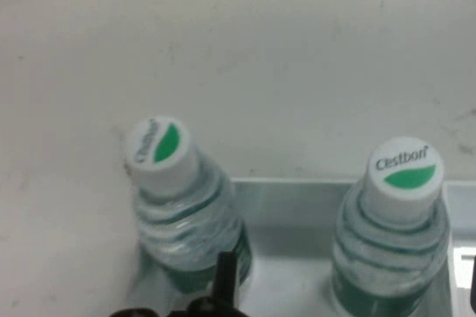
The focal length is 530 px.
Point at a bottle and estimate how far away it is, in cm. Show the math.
Pixel: (392, 229)
Edge pixels: (336, 222), (448, 239)
Size in the image = √((448 − 336)² + (239 − 222)²) = 113 px
True size ≈ 5.6 cm
Depth = focal length × true size ÷ size in the image = 530 × 5.6 ÷ 113 = 26.3 cm
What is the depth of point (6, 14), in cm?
57.2
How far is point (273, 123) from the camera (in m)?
0.469
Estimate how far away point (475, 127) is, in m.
0.445
